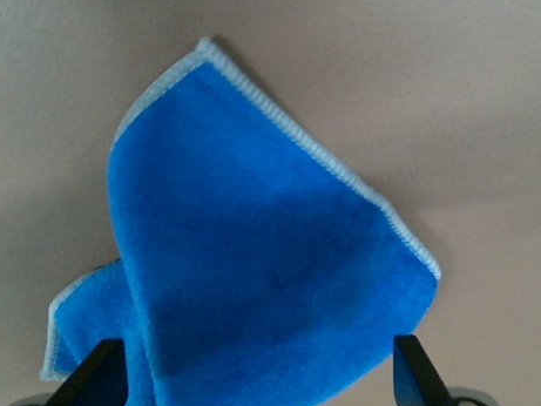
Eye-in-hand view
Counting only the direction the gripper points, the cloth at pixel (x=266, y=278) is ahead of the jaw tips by 16 millimeters.
